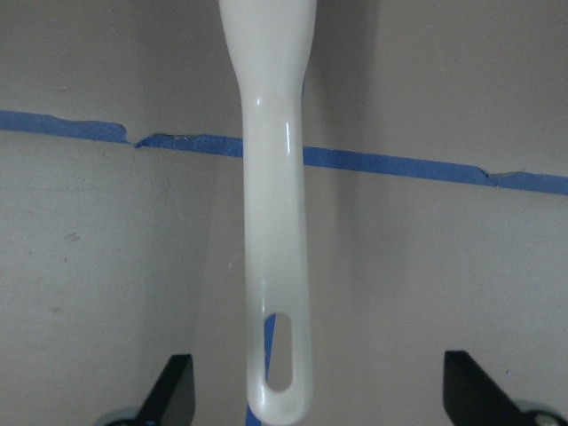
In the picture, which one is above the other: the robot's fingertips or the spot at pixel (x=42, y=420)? the robot's fingertips
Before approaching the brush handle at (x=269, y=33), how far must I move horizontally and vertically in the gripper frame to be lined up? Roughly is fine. 2 cm left, then 13 cm up
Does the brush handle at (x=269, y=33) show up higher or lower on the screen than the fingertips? higher
